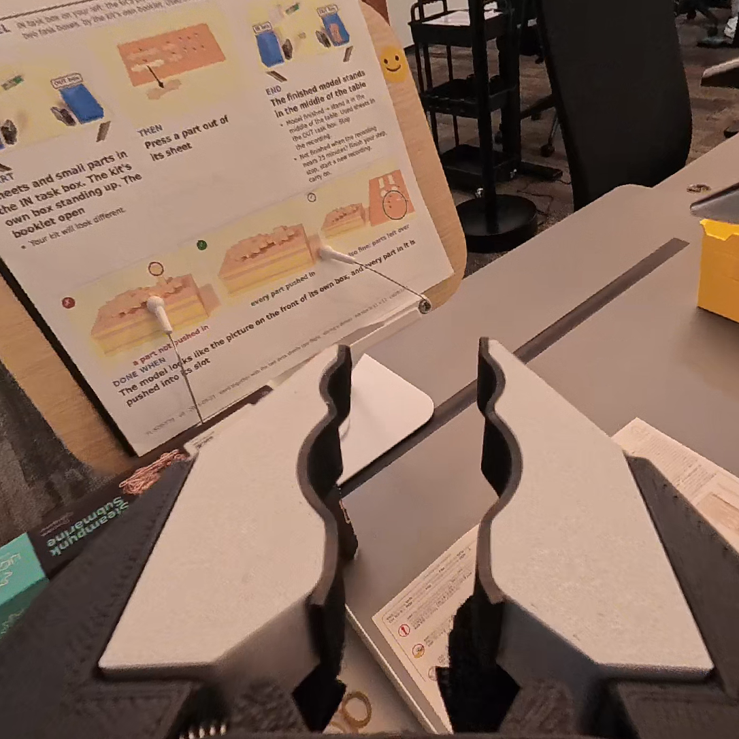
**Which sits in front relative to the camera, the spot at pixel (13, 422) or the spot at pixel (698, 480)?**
spot at pixel (698, 480)

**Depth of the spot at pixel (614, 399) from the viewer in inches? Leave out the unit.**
20.0

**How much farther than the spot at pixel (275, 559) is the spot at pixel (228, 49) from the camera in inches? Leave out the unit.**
11.6

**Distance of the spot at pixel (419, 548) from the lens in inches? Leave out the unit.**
16.9

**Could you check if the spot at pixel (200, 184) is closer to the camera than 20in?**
yes

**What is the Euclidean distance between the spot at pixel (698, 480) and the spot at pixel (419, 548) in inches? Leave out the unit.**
9.3

